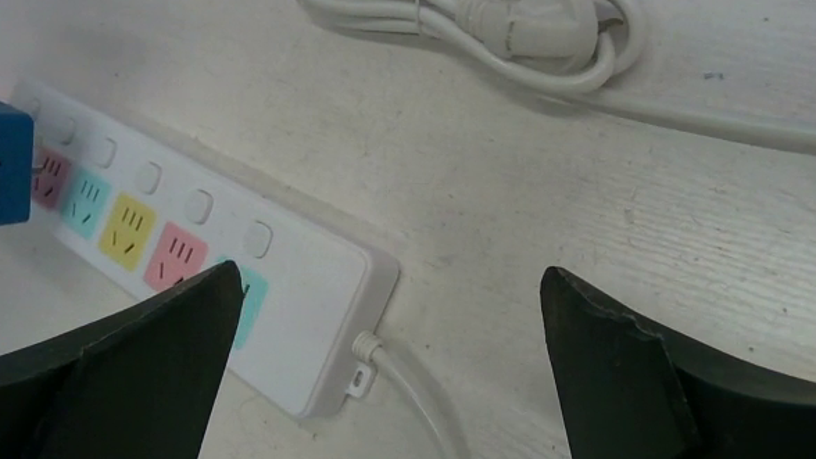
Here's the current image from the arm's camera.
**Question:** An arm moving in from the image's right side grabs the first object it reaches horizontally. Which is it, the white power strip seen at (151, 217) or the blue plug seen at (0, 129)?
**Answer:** The white power strip.

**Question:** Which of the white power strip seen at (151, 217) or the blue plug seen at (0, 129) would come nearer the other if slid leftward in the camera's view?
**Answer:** The white power strip.

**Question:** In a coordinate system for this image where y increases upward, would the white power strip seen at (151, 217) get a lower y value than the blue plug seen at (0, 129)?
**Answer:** Yes.

